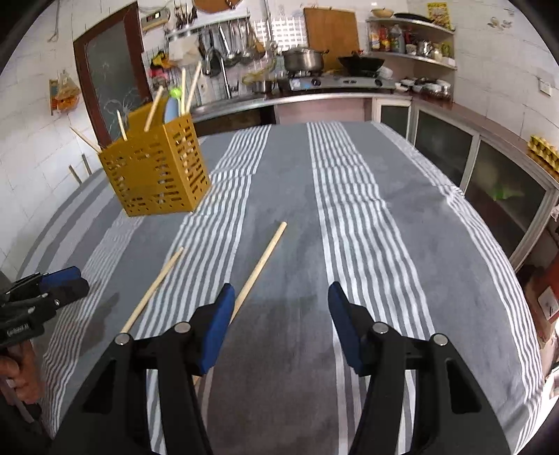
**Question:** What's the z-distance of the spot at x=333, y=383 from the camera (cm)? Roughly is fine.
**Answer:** 12 cm

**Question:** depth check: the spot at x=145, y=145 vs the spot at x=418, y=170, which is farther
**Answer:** the spot at x=418, y=170

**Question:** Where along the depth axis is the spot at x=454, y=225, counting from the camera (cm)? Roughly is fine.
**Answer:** 19 cm

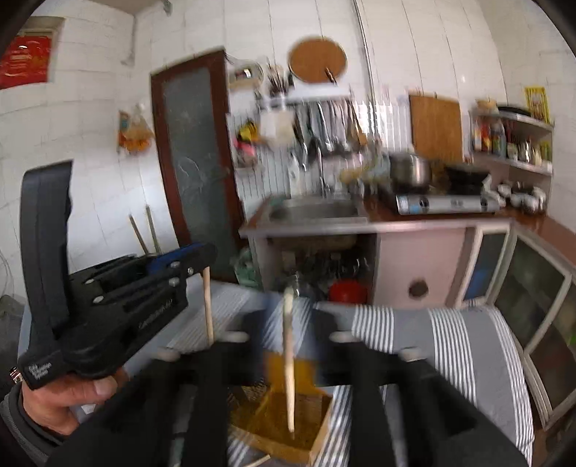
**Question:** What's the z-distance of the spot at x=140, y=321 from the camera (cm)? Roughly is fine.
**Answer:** 8 cm

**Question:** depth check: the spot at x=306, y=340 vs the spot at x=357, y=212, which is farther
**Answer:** the spot at x=357, y=212

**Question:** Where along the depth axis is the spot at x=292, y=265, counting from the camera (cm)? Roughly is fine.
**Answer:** 170 cm

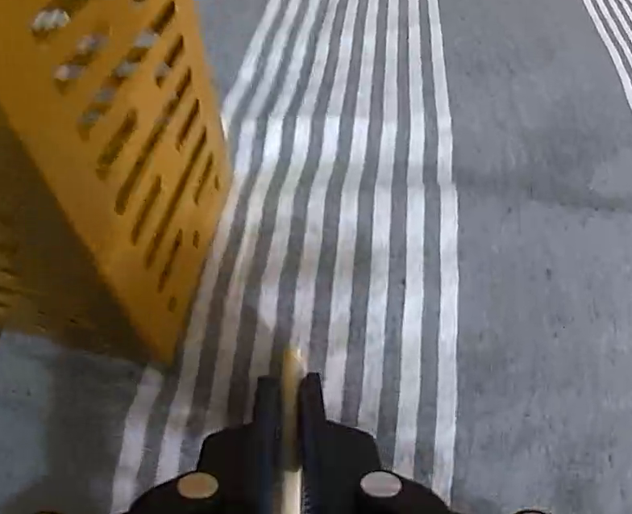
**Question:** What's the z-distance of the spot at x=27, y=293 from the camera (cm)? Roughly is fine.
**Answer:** 11 cm

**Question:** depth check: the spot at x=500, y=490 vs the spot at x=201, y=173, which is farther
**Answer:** the spot at x=201, y=173

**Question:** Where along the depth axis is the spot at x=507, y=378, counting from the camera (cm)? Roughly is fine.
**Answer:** 12 cm

